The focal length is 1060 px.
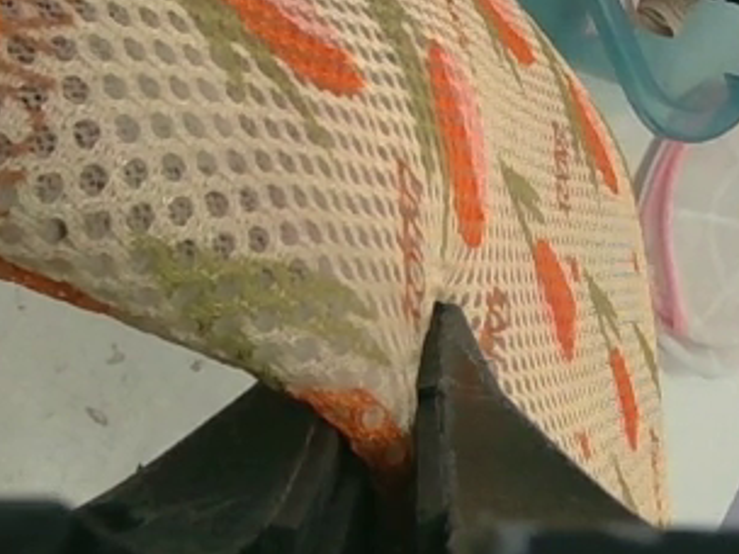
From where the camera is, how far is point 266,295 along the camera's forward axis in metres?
0.095

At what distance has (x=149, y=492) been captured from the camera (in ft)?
0.271

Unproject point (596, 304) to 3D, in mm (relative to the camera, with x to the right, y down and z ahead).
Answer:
(44, 5, 203)

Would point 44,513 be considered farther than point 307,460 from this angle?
No

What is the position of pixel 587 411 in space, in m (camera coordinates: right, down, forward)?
(0.039, 0.024, 0.187)

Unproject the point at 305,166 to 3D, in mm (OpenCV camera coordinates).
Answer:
(-6, -11, 102)

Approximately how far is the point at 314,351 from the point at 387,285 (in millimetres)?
15

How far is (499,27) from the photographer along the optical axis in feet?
0.626

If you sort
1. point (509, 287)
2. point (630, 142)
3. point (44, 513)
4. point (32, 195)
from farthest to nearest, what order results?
1. point (630, 142)
2. point (509, 287)
3. point (32, 195)
4. point (44, 513)

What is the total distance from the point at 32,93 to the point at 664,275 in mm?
544

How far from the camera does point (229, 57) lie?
0.327ft

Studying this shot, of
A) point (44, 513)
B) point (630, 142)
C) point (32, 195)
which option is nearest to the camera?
point (44, 513)

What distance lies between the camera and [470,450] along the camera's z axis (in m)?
0.090

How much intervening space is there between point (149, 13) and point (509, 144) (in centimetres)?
9.4

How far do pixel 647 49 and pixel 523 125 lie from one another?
378 millimetres

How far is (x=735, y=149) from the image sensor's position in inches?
24.19

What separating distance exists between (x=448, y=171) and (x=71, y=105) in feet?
0.217

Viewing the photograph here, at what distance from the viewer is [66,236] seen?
0.286ft

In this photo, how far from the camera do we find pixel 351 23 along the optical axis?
0.128 meters

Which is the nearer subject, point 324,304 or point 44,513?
point 44,513

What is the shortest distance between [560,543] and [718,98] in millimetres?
515

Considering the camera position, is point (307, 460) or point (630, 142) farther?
point (630, 142)

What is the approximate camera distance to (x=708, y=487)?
752 millimetres
